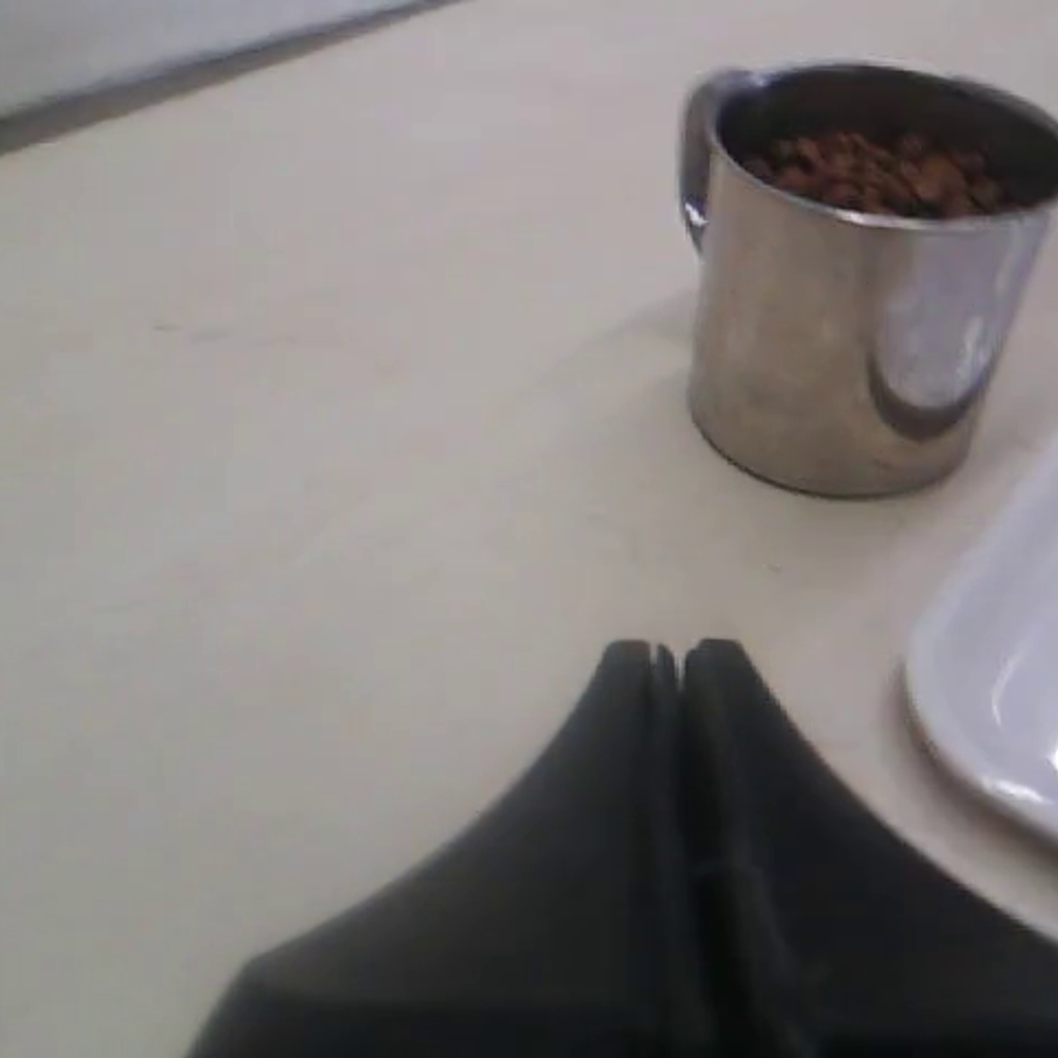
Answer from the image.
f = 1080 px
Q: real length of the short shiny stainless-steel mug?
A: It measures roughly 10.7 centimetres.
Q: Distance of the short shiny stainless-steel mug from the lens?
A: It's roughly 22.9 centimetres from the lens.
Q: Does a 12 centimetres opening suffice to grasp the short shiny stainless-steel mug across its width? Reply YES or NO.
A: YES.
